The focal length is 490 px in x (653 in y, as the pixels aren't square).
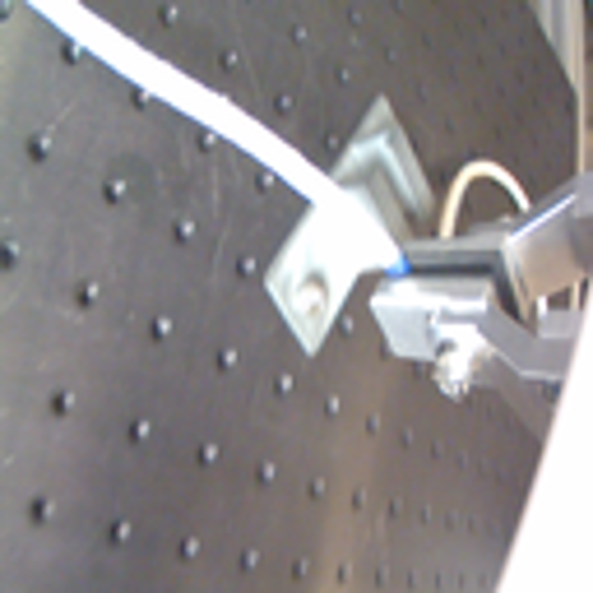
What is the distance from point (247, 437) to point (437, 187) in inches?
5.38

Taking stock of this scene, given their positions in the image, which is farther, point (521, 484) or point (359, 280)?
point (521, 484)

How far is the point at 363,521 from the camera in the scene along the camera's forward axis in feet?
0.653

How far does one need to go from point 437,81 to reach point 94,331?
19.4cm

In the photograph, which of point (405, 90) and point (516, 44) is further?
point (516, 44)

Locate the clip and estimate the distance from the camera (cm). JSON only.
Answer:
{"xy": [335, 233], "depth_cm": 18.7}

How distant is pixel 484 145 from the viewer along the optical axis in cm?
26.5

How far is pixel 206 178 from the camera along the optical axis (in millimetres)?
158

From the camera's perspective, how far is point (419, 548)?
223mm

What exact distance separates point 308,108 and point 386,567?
15.5 centimetres

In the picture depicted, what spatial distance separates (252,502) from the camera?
0.166 m

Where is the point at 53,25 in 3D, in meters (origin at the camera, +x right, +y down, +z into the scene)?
(-0.072, -0.061, 0.126)

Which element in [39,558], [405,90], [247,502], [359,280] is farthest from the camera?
[405,90]

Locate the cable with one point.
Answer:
(187, 104)

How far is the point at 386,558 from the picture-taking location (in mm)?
208

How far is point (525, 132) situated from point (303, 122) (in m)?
0.200

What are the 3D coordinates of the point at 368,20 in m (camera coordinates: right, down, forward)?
(0.035, -0.095, 0.208)

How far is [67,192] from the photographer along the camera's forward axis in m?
0.130

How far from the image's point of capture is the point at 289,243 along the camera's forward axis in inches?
6.98
